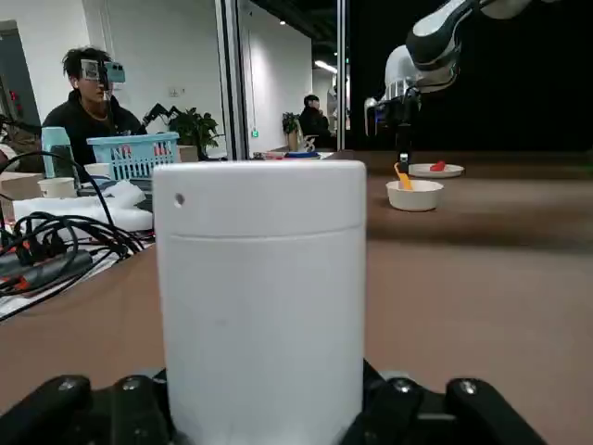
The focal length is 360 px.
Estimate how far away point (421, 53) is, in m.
0.83
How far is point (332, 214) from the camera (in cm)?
8.6
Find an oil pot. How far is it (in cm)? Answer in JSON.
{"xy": [259, 278], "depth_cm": 8.3}
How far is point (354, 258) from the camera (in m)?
0.09
